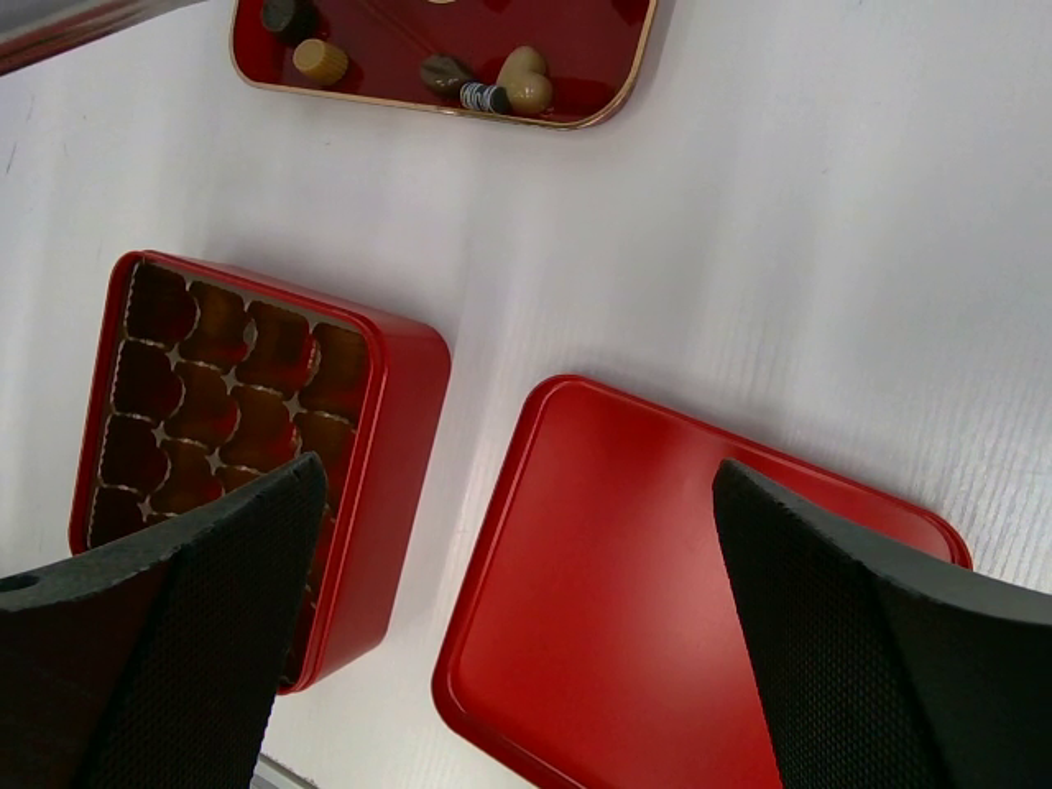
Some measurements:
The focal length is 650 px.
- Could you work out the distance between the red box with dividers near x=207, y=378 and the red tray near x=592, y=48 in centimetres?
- 24.8 cm.
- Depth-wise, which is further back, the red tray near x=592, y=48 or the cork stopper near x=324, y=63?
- The cork stopper.
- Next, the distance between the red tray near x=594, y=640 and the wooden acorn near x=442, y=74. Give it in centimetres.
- 27.5 cm.
